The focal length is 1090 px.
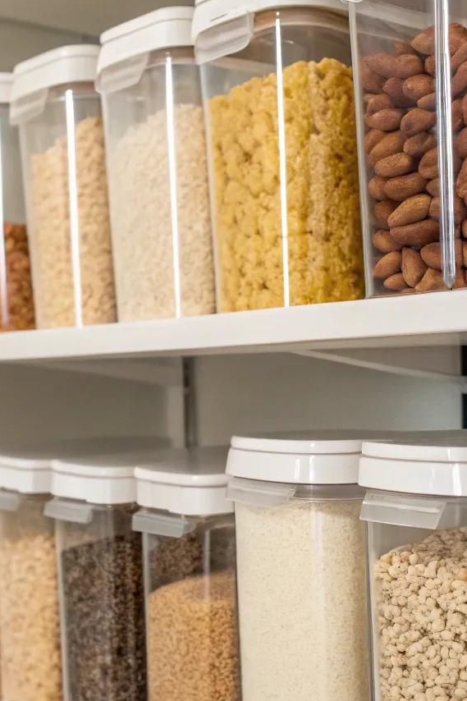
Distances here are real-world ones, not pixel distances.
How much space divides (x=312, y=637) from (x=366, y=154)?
34cm

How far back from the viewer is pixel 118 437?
4.62ft

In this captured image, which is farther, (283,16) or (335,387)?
(335,387)

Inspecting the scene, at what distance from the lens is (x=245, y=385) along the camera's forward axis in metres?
1.41

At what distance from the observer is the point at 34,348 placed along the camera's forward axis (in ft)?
3.31

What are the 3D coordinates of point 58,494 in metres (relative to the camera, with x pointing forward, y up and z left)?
(1.04, -0.14, 0.17)

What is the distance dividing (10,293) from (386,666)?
59 cm

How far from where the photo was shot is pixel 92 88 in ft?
3.41

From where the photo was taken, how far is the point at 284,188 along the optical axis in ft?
2.54

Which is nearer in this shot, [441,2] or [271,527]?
[441,2]

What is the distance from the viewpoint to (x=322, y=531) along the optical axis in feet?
2.51

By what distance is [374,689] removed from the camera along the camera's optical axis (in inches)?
28.5

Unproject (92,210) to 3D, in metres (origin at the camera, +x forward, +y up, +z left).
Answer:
(1.01, 0.13, 0.13)

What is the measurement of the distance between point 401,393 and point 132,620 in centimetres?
39

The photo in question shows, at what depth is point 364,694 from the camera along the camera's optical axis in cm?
77

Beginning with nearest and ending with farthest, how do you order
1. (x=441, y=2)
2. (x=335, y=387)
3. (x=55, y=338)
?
1. (x=441, y=2)
2. (x=55, y=338)
3. (x=335, y=387)

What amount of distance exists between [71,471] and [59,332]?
14 centimetres

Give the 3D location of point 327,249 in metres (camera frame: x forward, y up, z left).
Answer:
(0.76, 0.07, -0.07)

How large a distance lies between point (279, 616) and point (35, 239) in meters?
0.47

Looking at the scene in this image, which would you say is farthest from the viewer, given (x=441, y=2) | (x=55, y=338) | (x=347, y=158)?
(x=55, y=338)

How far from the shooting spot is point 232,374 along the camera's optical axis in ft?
4.72

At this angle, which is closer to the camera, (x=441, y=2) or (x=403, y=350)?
(x=441, y=2)

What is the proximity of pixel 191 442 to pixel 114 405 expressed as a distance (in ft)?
0.43
